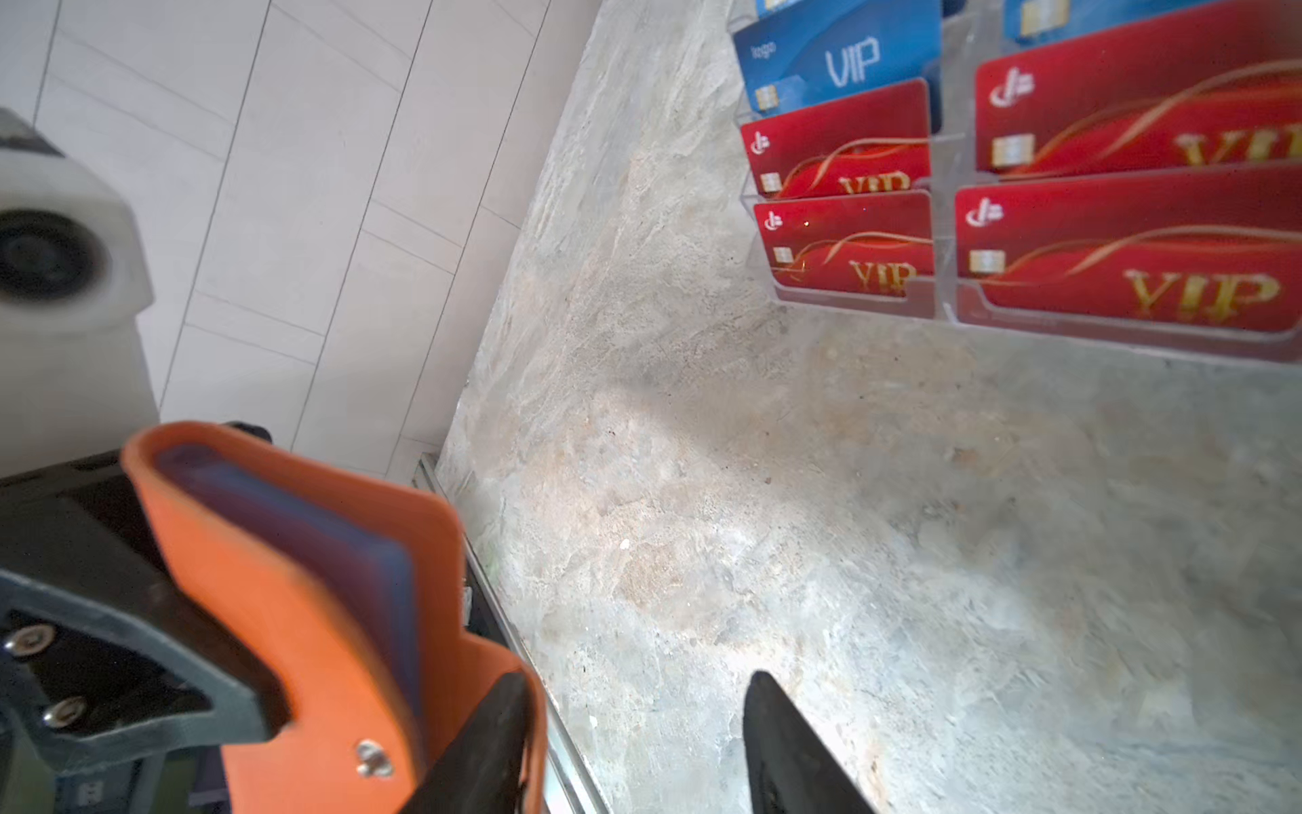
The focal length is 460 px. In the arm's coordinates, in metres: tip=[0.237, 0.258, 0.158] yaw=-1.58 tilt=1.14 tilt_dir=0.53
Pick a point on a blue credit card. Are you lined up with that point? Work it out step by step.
Blue credit card: pixel (820, 52)
Going straight down, the gripper lands at: (894, 679)
Gap right in the image ~ 0.054 m (measured in the arm's xy plane; from this camera angle, the point appears left of the landing spot)
Gap up in the image ~ 0.216 m
Image right, in the arm's axes = (cos(yaw), sin(yaw)) = (cos(-1.58), sin(-1.58)) = (-0.009, -1.000)
Image up, in the arm's axes = (-sin(yaw), cos(yaw)) = (1.000, -0.009)
Move = gap right * image right + gap up * image up = 0.054 * (-0.009, -1.000) + 0.216 * (1.000, -0.009) = (0.216, -0.056) m
New position = tip + move = (0.237, 0.258) + (0.216, -0.056) = (0.453, 0.202) m
Length of the move = sqrt(0.216**2 + (-0.056)**2) = 0.223 m
Lined up (within 0.02 m)? 0.223 >= 0.02, so no
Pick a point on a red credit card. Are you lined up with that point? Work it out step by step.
Red credit card: pixel (847, 145)
Going straight down, the gripper lands at: (894, 679)
Gap right in the image ~ 0.050 m (measured in the arm's xy plane; from this camera angle, the point appears left of the landing spot)
Gap up in the image ~ 0.188 m
Image right, in the arm's axes = (cos(yaw), sin(yaw)) = (cos(-1.58), sin(-1.58)) = (-0.009, -1.000)
Image up, in the arm's axes = (-sin(yaw), cos(yaw)) = (1.000, -0.009)
Move = gap right * image right + gap up * image up = 0.050 * (-0.009, -1.000) + 0.188 * (1.000, -0.009) = (0.188, -0.052) m
New position = tip + move = (0.237, 0.258) + (0.188, -0.052) = (0.425, 0.206) m
Length of the move = sqrt(0.188**2 + (-0.052)**2) = 0.195 m
Lined up (within 0.02 m)? 0.195 >= 0.02, so no
